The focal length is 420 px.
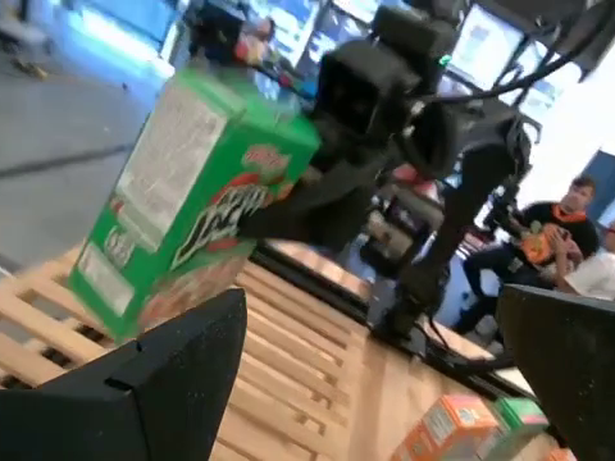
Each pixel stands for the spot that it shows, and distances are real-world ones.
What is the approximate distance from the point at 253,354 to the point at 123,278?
16.2 cm

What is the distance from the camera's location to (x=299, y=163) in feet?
0.697

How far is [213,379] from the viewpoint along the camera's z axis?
85 mm

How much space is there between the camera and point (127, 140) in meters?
3.037

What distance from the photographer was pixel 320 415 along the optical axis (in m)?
0.303

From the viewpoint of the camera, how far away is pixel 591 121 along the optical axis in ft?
12.623

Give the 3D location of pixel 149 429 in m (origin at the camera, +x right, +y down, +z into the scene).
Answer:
(-0.023, 0.030, 0.062)

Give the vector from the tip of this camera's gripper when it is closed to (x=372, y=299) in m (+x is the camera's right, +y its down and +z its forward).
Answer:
(0.112, 0.116, 0.705)

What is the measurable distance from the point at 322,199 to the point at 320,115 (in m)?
0.062

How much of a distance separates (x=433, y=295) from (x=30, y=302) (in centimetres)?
60.1

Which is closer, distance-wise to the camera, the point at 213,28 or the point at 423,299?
the point at 423,299

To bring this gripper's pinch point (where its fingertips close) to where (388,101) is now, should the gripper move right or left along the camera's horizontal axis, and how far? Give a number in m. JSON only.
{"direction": "right", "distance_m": 0.035}

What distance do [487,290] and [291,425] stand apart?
260.5 centimetres

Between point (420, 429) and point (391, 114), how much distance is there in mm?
387

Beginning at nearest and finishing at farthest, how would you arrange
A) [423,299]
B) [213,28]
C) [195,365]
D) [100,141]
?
[195,365], [423,299], [100,141], [213,28]

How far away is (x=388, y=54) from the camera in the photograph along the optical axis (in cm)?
27.4

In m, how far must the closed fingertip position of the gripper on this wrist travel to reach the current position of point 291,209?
0.129

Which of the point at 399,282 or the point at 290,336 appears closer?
the point at 290,336

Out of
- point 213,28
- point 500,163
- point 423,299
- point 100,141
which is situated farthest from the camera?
point 213,28

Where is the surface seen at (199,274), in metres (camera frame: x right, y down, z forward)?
(-0.054, 0.022, 0.211)

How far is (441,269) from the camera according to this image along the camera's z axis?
0.702 metres

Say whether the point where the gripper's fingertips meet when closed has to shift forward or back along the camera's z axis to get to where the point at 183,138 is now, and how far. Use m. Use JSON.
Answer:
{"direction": "forward", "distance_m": 0.063}

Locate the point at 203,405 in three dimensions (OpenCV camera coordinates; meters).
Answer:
(-0.020, 0.034, 0.080)

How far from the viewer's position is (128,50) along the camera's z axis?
178.47 inches

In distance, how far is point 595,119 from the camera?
3.829 metres

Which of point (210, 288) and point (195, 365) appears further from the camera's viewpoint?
point (210, 288)
